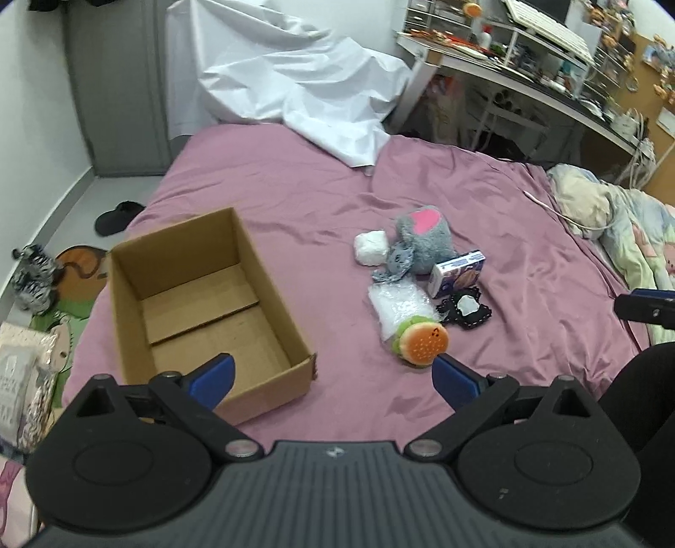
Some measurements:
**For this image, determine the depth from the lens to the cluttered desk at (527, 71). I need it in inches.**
Close to 29.2 inches.

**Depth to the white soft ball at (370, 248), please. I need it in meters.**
Roughly 0.398 meters from the viewpoint.

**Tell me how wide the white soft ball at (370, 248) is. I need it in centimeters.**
4.6 centimeters or so.

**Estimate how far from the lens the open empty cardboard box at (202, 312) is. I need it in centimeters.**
I'd say 34.2 centimeters.

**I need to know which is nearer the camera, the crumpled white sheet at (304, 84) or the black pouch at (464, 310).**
the black pouch

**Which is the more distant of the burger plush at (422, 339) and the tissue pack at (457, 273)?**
The tissue pack sits farther back.

